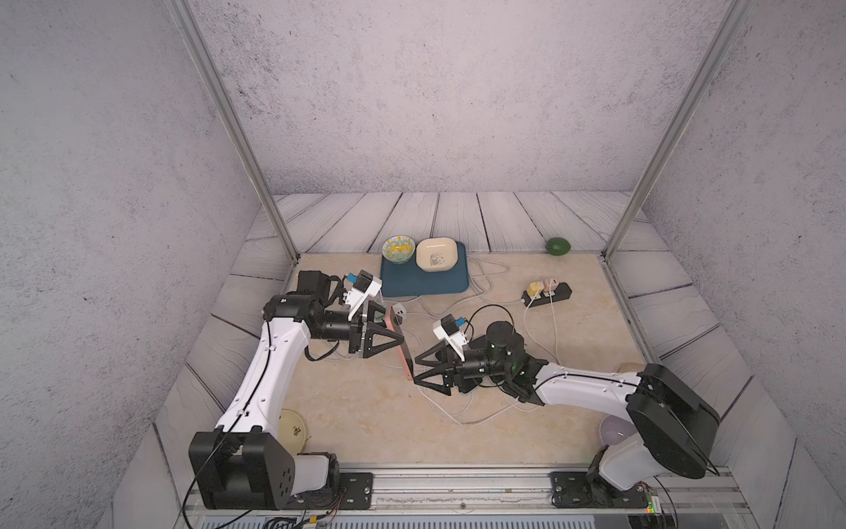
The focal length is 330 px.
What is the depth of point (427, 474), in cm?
77.9
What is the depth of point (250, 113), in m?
0.889
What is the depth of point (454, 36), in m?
0.766
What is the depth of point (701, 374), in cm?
85.4
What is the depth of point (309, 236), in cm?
121.2
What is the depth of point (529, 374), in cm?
63.6
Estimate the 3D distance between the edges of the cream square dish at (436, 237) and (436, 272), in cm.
13.8
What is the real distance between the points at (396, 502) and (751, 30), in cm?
127.0
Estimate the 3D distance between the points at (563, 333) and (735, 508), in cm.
50.9
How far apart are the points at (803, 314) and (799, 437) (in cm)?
23.2
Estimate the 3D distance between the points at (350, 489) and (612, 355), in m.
0.786
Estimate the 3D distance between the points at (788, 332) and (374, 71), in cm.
104.2
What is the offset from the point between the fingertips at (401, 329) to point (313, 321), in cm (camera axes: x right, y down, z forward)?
-13.9, -2.9, -10.5
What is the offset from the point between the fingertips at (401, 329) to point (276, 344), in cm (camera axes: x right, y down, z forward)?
-16.9, -0.4, -17.4
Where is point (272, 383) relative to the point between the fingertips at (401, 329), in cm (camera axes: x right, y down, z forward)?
-15.5, 4.1, -21.6
